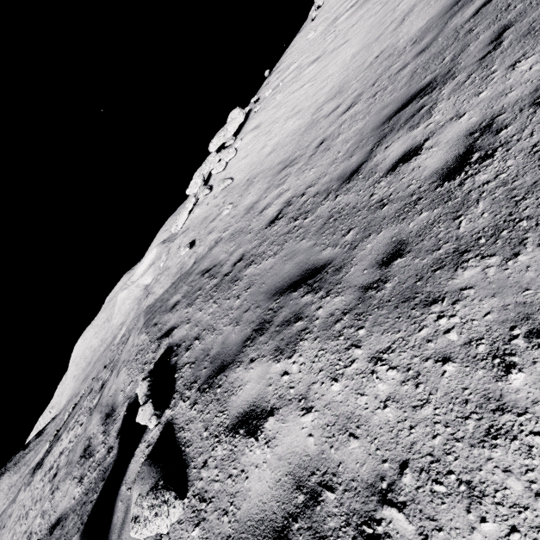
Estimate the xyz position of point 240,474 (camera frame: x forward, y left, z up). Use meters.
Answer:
(2.58, 0.28, -1.92)

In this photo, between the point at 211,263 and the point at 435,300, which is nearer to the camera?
the point at 435,300

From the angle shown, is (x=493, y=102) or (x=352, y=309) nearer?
(x=352, y=309)

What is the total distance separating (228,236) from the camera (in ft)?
27.9

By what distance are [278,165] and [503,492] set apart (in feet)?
30.8

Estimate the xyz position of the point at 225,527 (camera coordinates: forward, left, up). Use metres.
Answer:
(2.36, 0.38, -2.21)

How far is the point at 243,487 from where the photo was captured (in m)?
2.48

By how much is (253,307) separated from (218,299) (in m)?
1.53

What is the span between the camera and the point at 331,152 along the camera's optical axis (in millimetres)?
6776

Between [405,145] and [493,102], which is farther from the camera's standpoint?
[405,145]

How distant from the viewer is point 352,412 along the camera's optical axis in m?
2.16

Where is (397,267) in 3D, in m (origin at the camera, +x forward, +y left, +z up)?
(2.79, -1.29, 0.03)

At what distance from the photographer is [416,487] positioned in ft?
5.30

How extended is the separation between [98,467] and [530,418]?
22.3 feet

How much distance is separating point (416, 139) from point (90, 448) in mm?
8905

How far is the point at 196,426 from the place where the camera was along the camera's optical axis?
11.5 ft

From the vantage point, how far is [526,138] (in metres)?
2.67

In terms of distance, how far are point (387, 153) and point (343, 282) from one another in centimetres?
268

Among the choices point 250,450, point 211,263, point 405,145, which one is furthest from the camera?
point 211,263

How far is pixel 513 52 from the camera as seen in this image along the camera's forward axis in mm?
3577

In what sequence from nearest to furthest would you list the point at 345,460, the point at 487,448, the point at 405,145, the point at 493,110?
the point at 487,448
the point at 345,460
the point at 493,110
the point at 405,145

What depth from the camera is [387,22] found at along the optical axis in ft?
33.8

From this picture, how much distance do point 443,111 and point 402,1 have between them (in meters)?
10.2
